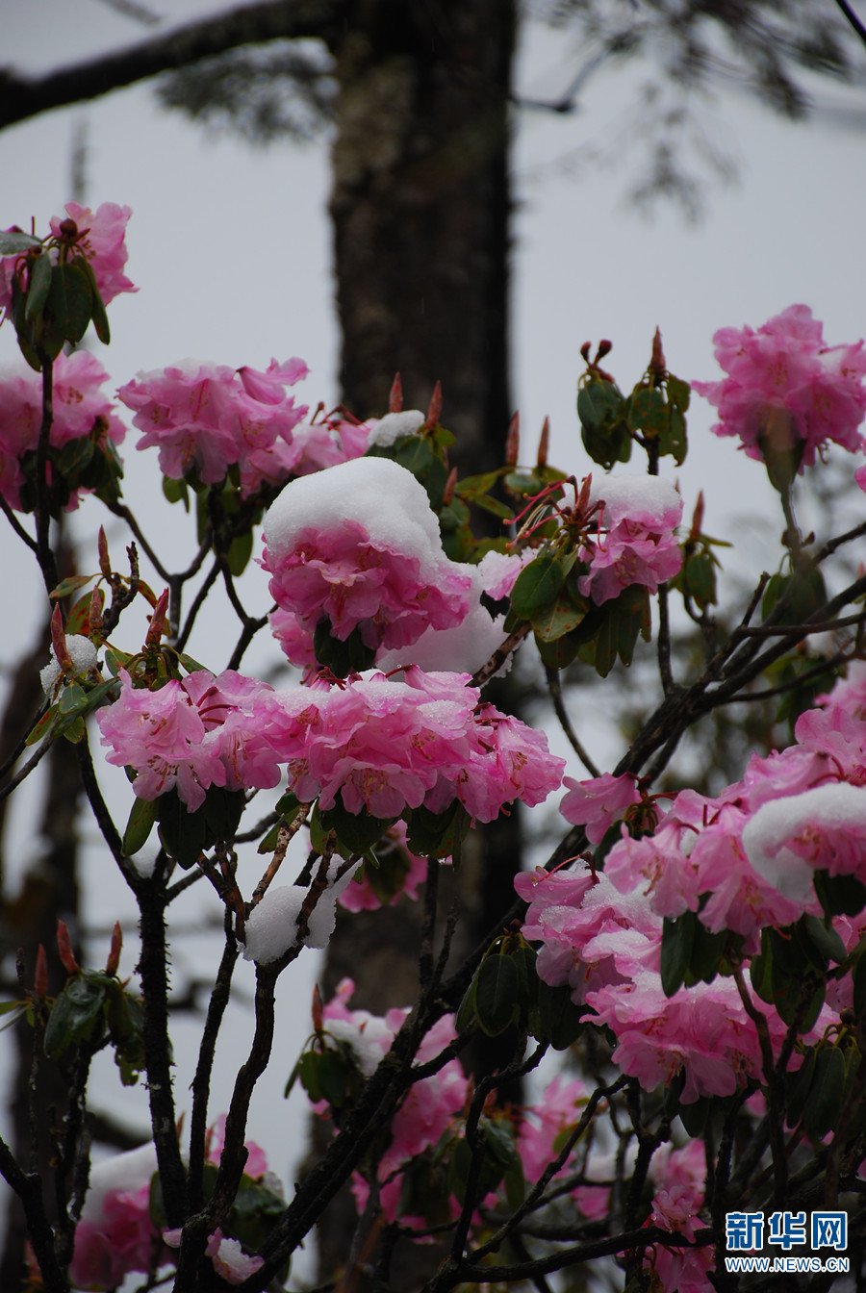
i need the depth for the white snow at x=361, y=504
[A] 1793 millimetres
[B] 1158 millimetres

[B] 1158 millimetres

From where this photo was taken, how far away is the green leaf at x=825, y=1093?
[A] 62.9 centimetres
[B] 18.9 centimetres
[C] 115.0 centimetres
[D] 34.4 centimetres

[C] 115.0 centimetres

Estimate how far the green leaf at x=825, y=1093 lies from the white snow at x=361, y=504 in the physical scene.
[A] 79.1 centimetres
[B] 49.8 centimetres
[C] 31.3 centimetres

[B] 49.8 centimetres

